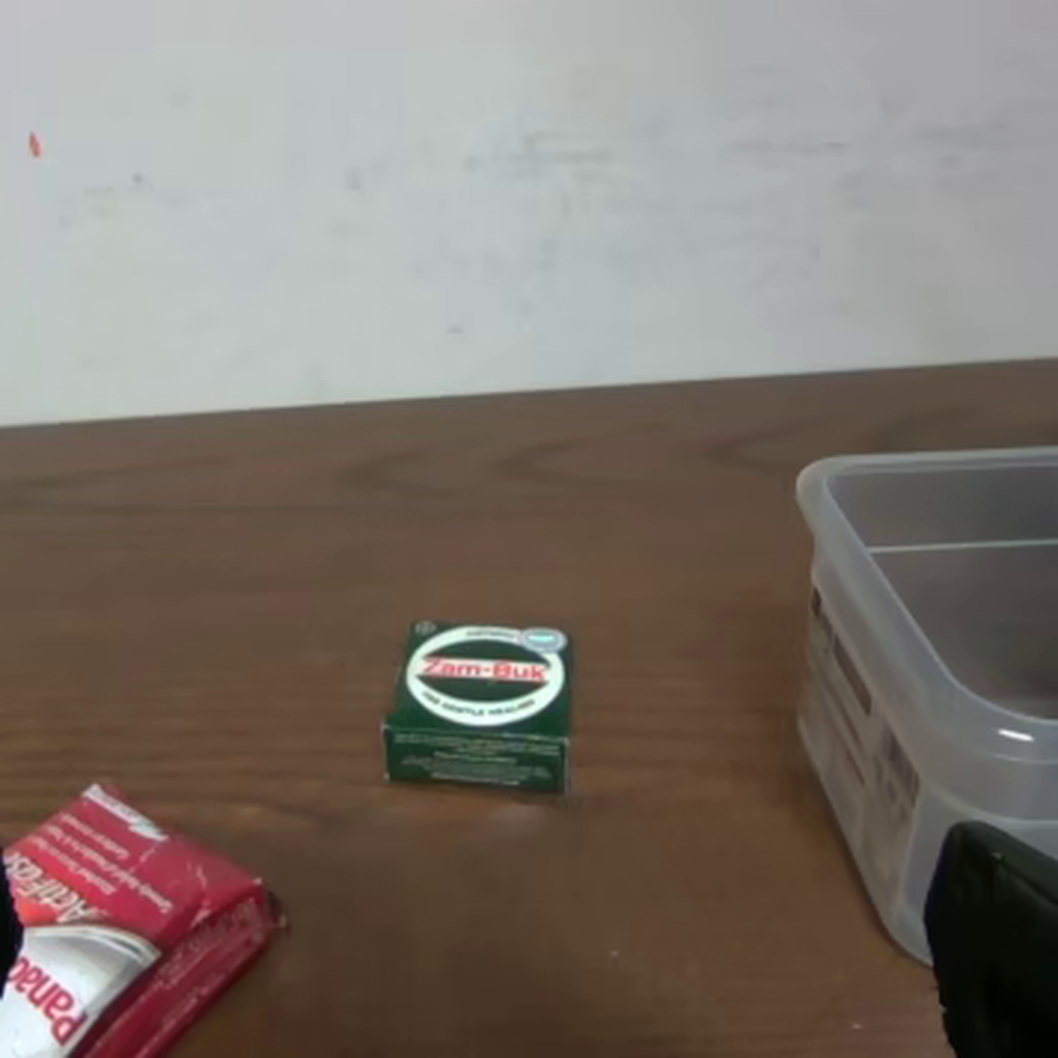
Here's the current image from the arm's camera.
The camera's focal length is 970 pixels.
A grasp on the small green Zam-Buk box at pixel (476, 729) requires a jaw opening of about 6cm.
